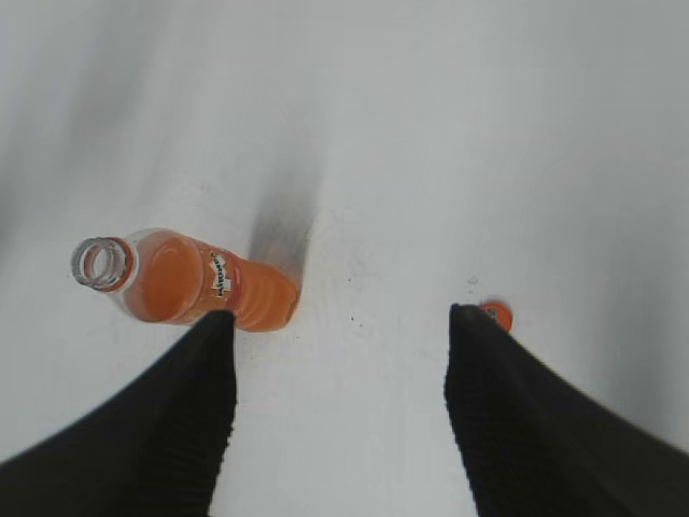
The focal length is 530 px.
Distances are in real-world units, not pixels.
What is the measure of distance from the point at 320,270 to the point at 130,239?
20.9cm

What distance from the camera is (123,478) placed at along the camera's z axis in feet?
0.20

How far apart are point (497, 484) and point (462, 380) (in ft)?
0.07

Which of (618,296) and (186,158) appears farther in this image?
(186,158)

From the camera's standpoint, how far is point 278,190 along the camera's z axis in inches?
20.71

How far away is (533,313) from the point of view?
43.9 cm

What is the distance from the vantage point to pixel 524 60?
0.48 meters

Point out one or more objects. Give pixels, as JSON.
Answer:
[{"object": "small round orange cap", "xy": [496, 316]}]

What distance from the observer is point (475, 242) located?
463 mm

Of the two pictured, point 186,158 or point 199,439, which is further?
point 186,158

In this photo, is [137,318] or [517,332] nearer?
[137,318]

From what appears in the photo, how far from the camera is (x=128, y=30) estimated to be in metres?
0.62

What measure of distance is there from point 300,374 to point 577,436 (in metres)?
0.43

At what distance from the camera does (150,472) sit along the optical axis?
7.0cm

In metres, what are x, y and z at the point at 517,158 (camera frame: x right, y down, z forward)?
(0.150, -0.070, 0.466)

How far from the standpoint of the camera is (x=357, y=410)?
0.46 m

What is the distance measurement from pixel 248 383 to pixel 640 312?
1.119 feet

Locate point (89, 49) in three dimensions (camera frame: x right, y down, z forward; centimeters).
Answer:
(-30.3, -22.4, 62.9)
